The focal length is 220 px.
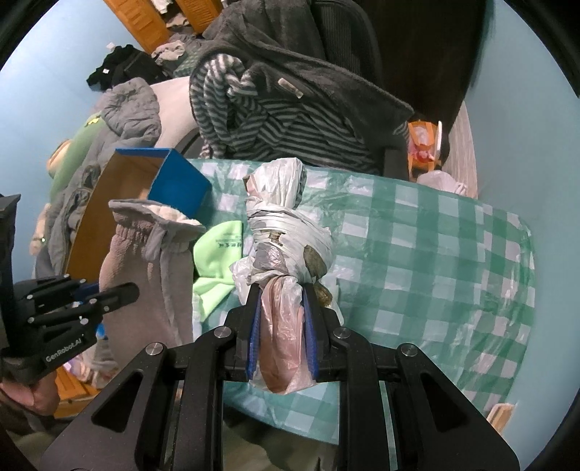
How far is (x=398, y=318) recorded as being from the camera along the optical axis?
0.789ft

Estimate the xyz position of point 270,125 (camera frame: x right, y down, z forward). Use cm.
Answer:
(-2.7, -27.3, 51.3)

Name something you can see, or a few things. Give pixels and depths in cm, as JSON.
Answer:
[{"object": "worktop", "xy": [416, 232], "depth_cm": 26.5}]

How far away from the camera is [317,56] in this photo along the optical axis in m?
0.348

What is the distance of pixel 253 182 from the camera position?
14.2 cm

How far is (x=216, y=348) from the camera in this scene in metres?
0.067

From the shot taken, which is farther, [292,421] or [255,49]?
[255,49]

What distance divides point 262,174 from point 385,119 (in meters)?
0.350

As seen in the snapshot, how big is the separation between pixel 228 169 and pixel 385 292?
1.044ft

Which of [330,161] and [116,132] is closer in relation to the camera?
[330,161]

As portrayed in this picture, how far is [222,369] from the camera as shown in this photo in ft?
0.202

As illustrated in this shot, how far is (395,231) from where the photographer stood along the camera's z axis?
0.900ft

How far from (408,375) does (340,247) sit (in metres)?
0.244

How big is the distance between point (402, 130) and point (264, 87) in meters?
0.307

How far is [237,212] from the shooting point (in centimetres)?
34.8

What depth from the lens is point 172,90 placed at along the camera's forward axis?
104.5 centimetres

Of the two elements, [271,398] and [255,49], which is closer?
[271,398]

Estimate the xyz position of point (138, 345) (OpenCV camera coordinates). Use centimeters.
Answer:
(-14.3, 11.1, 17.1)
